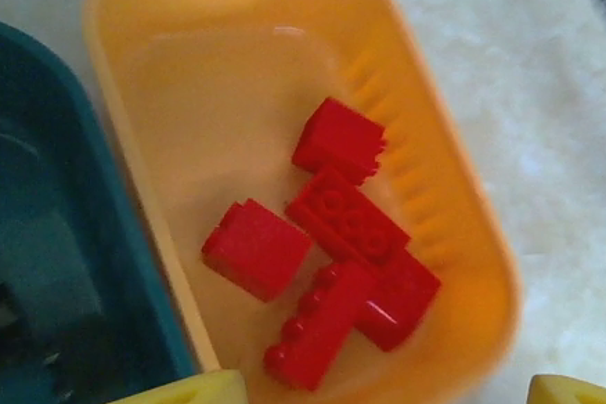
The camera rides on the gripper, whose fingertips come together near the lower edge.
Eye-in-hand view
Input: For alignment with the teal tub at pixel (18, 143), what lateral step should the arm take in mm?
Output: left: 172 mm
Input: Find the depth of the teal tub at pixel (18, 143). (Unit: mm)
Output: roughly 251 mm
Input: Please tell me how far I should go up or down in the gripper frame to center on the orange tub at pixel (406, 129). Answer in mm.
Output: down: 29 mm
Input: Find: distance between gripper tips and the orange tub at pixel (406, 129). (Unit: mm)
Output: roughly 238 mm
